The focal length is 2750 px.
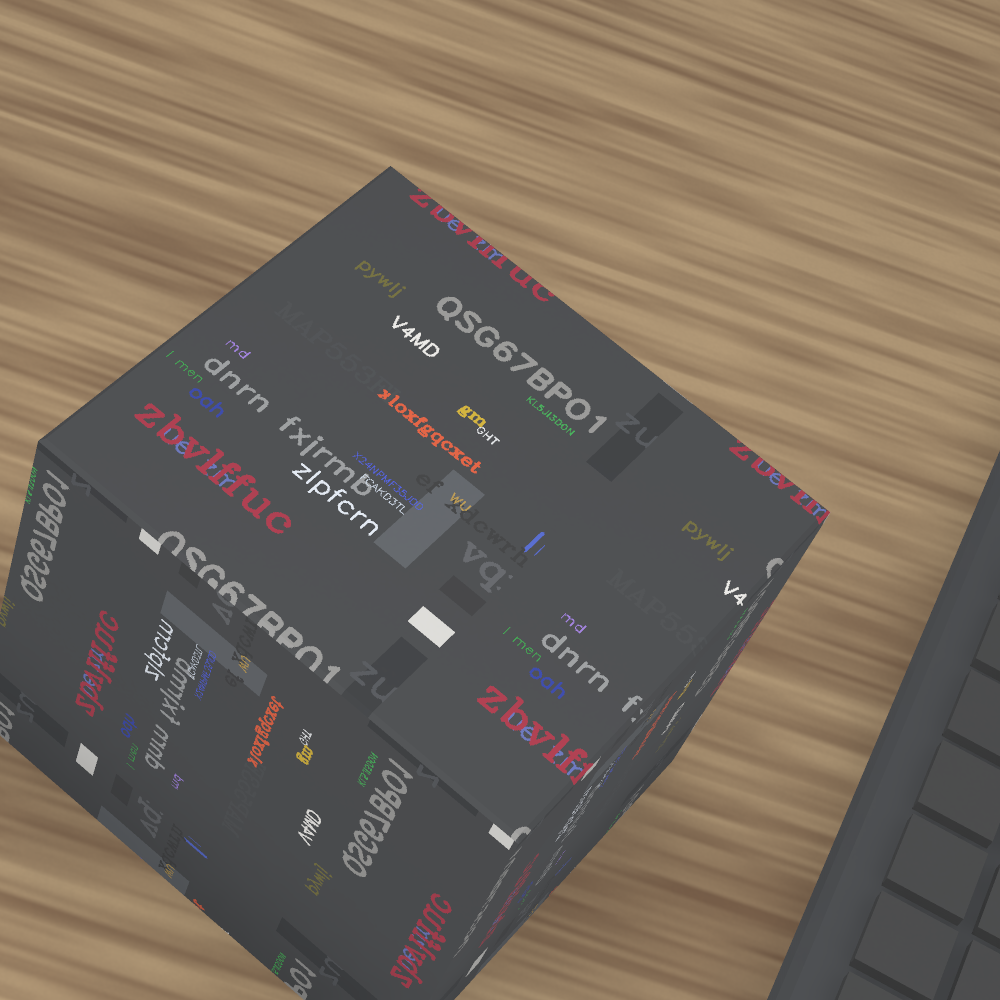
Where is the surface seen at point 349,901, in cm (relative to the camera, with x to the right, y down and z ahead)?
(-2.5, 6.6, 45.4)

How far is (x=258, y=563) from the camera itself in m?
0.427

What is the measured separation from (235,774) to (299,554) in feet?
0.146

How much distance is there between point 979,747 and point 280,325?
0.559 feet

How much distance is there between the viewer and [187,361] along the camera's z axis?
1.463ft

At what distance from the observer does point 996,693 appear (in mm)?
542

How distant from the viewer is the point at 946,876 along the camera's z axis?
51.5cm

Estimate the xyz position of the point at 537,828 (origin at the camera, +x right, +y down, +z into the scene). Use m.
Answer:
(0.006, 0.050, 0.419)

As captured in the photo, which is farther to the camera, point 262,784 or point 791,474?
point 791,474

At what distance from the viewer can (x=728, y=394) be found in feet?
1.939

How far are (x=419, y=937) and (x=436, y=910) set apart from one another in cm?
1.0

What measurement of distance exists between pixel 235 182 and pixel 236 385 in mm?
152

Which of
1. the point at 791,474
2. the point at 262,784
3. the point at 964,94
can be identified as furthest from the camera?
the point at 964,94

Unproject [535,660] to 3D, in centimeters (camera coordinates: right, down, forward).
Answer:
(0.6, 2.5, 43.1)

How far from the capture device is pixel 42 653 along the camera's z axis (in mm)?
470

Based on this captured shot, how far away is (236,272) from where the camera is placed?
1.885 ft

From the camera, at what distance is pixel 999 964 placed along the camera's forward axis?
50.7 centimetres

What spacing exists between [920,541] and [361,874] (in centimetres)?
18.3

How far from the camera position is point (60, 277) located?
0.562 metres

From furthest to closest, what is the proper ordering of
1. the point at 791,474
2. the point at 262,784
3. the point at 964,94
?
the point at 964,94 > the point at 791,474 > the point at 262,784

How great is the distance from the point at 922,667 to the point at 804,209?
0.428 ft

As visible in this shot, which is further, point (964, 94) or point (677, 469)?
point (964, 94)

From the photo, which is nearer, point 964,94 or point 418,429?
point 418,429
